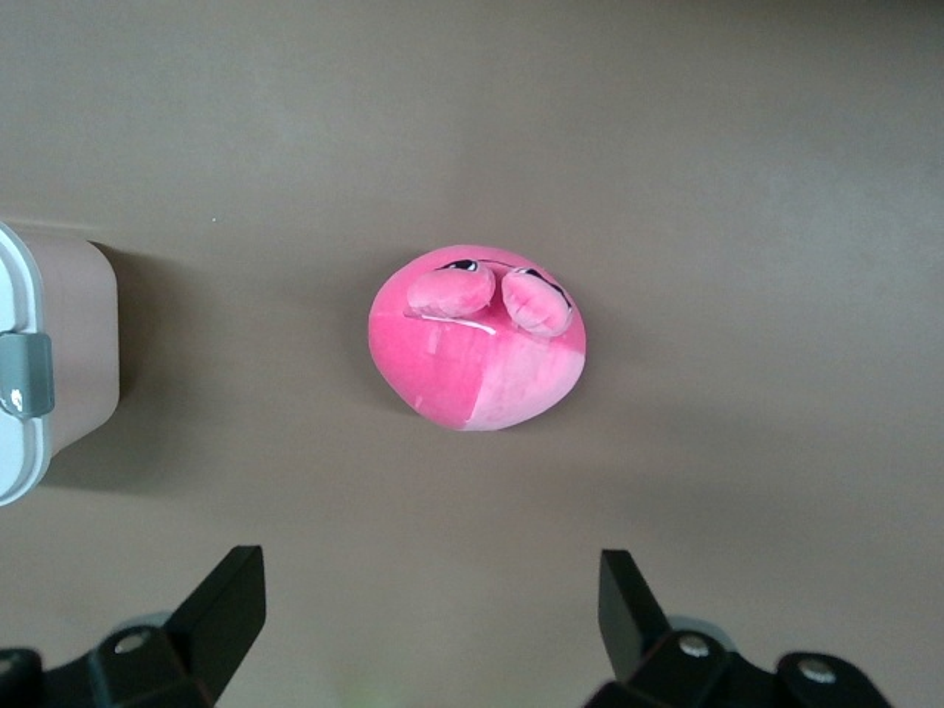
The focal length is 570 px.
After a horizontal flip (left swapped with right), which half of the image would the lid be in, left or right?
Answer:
right
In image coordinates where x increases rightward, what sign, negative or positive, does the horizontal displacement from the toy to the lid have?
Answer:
negative
